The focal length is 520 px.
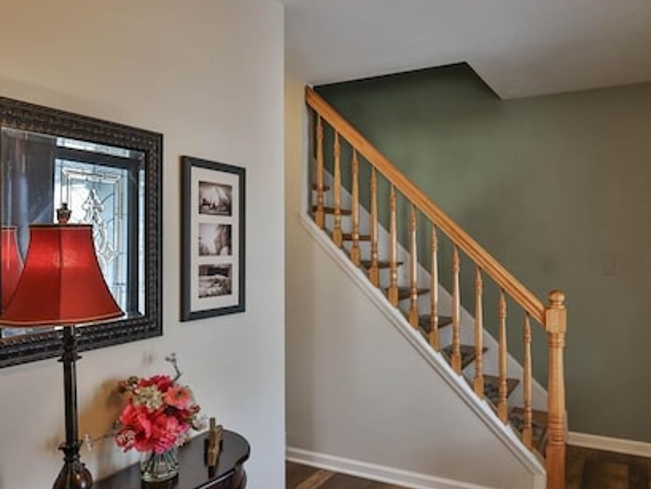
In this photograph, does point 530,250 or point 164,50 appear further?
point 530,250

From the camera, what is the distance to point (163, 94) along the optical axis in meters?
1.82

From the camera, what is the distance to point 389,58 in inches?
118

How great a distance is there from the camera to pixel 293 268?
3410mm

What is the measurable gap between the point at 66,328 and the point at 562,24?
2.46 metres

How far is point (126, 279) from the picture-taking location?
169cm

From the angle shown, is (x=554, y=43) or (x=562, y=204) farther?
(x=562, y=204)

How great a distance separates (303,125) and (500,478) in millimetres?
2445

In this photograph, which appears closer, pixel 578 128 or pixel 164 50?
pixel 164 50

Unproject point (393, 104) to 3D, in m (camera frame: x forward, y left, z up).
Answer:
(4.15, -0.56, 1.13)

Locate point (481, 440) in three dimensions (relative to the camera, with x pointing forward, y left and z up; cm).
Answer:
(281, -87, -109)

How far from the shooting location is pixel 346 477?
3.19 meters

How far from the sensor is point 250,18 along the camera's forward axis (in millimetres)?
2183

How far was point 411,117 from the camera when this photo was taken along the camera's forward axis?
161 inches

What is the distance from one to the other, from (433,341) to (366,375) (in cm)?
47

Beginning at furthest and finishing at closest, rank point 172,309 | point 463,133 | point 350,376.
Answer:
point 463,133, point 350,376, point 172,309

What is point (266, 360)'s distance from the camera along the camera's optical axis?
2.26 meters

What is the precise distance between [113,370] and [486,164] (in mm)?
3032

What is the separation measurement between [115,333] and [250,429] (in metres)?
0.79

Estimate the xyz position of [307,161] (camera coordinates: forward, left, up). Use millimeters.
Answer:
(3462, 104, 547)

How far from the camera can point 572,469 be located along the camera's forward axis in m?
3.16

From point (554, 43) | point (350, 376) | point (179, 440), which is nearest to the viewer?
point (179, 440)

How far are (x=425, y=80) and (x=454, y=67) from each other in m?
0.24
